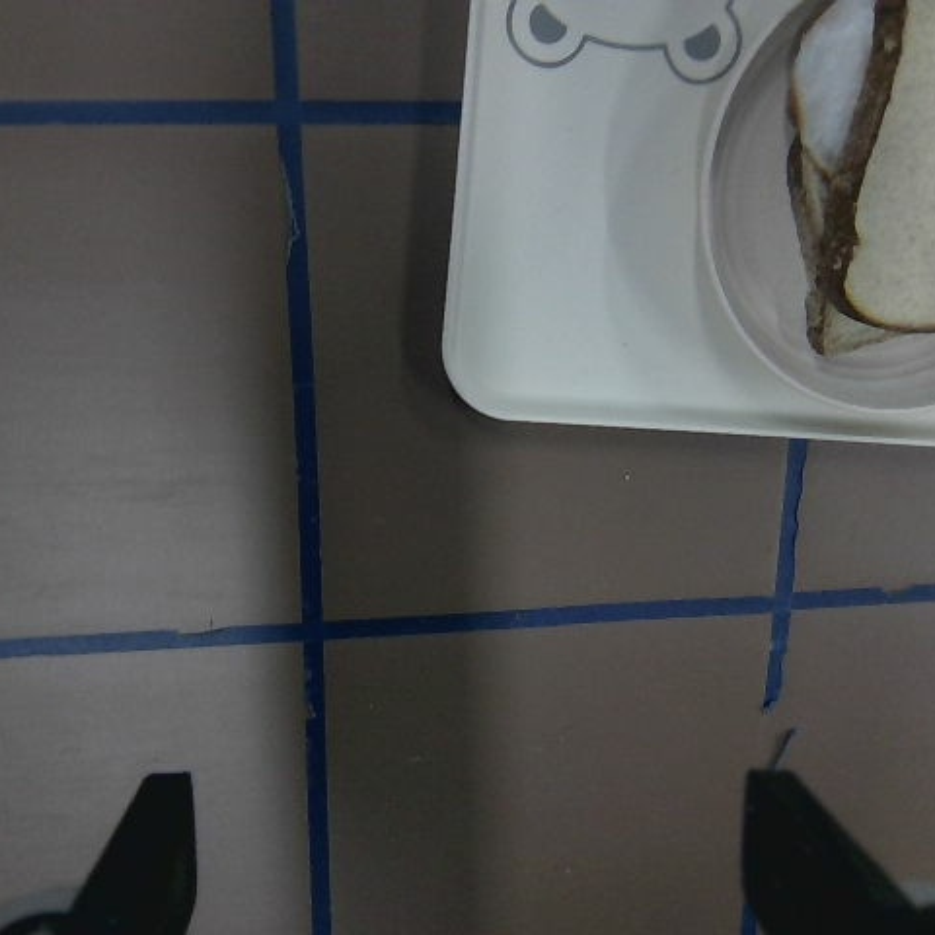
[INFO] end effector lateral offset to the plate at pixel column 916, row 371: Right by 0.246m.
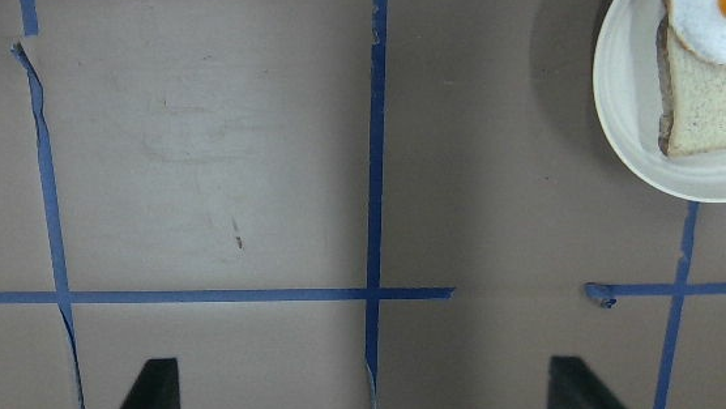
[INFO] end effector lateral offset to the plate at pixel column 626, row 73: Right by 0.201m.
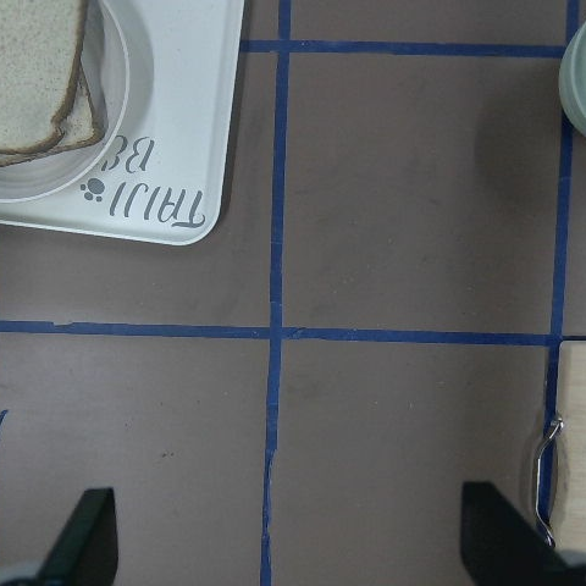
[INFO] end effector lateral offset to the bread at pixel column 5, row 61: Left by 0.194m.
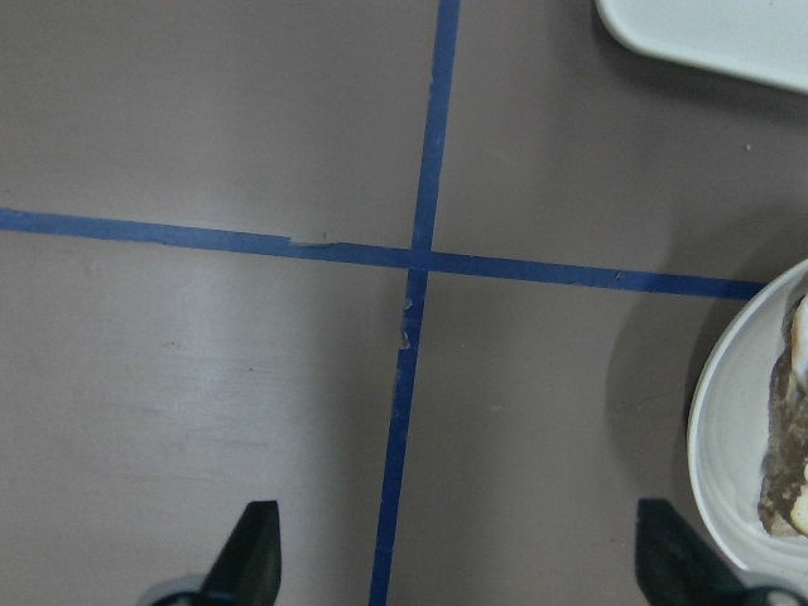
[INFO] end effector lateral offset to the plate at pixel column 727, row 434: Right by 0.154m.
